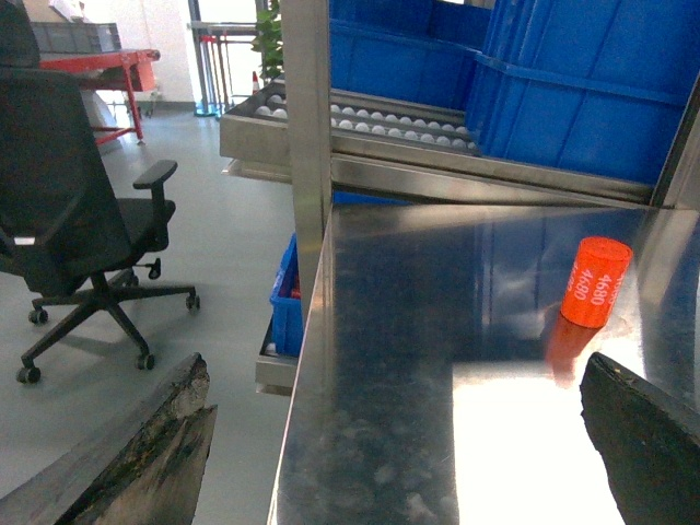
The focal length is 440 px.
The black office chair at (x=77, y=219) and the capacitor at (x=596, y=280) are 55 inches apart.
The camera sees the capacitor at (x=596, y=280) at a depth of 17 inches.
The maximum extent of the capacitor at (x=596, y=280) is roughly 4 inches.
